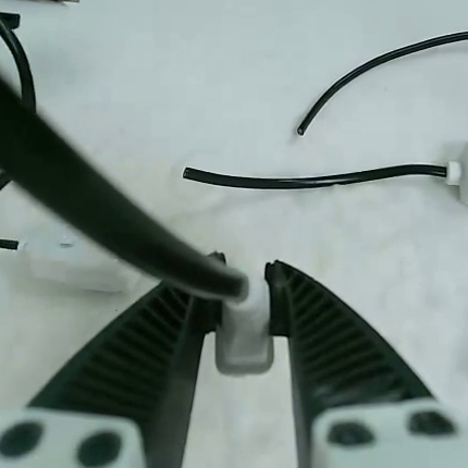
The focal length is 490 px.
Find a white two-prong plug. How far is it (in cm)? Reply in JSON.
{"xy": [245, 343], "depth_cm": 12.3}
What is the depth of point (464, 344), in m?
0.207
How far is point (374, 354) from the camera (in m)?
0.093
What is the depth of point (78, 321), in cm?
23.8
